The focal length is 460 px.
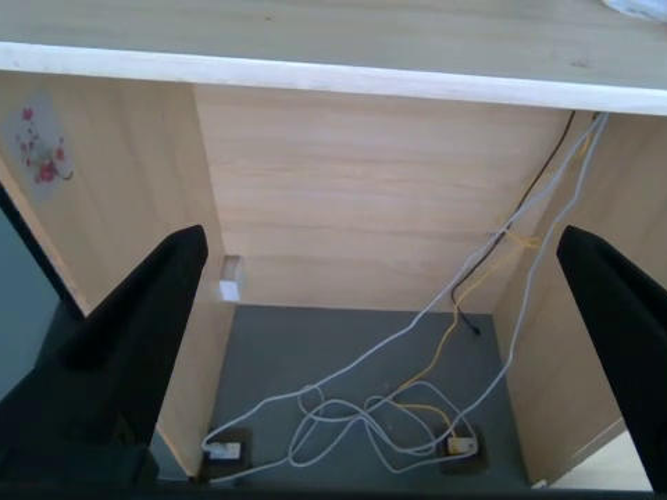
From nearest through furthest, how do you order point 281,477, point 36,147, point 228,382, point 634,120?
point 36,147 < point 634,120 < point 281,477 < point 228,382

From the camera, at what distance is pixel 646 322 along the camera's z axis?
0.296 feet

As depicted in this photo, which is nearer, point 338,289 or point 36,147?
point 36,147

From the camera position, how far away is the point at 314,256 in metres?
1.188

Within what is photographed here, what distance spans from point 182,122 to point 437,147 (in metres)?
0.488

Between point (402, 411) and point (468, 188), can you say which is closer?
point (468, 188)

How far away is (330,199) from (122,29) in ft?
2.433

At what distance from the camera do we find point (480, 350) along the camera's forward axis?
4.160 ft

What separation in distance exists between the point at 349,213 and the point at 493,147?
343 mm

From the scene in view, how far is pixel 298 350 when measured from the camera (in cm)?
126.3

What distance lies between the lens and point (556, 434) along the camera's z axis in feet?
3.156

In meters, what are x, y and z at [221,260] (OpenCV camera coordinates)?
(-0.270, 0.029, 1.158)

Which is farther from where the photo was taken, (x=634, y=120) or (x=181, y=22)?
(x=634, y=120)

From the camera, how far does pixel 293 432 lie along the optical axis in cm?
112.8

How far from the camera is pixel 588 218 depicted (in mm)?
891

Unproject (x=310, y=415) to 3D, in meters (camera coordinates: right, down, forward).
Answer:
(-0.053, 0.412, 1.148)

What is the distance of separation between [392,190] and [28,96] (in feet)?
2.376

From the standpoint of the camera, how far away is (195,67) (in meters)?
0.305

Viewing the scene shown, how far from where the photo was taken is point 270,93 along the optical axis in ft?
2.871

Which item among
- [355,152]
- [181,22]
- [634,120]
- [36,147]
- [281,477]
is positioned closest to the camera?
[181,22]

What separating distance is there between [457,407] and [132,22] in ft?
3.622

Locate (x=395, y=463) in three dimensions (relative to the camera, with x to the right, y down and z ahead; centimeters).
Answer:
(14.9, 50.7, 109.0)

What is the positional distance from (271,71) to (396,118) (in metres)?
0.638
